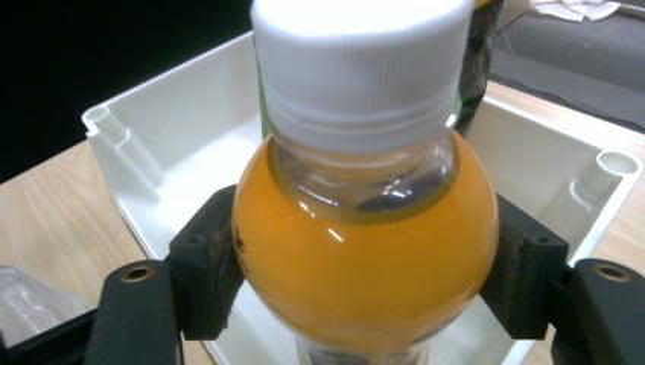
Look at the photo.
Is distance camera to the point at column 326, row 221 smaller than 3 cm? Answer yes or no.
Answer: no
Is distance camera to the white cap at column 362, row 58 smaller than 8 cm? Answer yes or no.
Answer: yes
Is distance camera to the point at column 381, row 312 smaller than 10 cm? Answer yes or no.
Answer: yes
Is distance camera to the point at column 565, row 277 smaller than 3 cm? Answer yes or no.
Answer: no
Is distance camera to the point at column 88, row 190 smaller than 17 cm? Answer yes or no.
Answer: no
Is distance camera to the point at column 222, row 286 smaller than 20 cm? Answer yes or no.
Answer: yes
